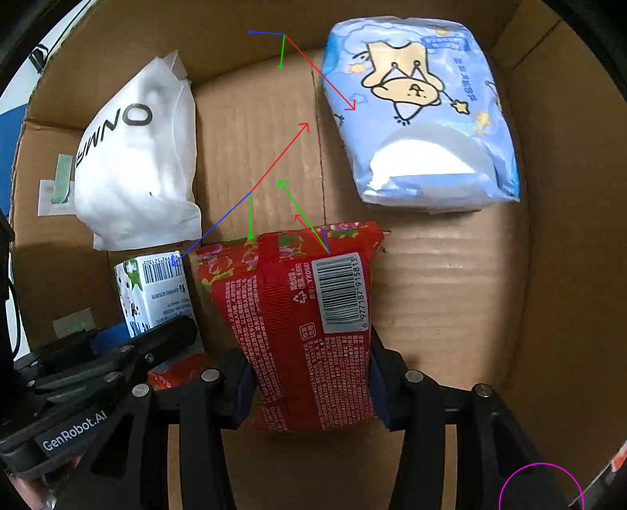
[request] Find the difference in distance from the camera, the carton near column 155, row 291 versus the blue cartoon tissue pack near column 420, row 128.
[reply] approximately 37 millimetres
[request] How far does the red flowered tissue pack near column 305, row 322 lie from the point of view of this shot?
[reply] approximately 85 millimetres
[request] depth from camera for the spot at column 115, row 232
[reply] approximately 111 millimetres
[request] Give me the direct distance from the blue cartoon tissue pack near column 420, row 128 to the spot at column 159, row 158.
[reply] approximately 117 millimetres
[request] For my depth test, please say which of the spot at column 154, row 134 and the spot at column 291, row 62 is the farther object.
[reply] the spot at column 291, row 62
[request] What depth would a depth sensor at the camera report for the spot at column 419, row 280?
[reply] approximately 118 millimetres
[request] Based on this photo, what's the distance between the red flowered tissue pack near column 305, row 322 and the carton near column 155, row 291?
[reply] approximately 93 millimetres
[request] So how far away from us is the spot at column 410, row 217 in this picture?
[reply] approximately 116 millimetres
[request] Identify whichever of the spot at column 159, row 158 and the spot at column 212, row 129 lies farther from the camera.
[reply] the spot at column 212, row 129
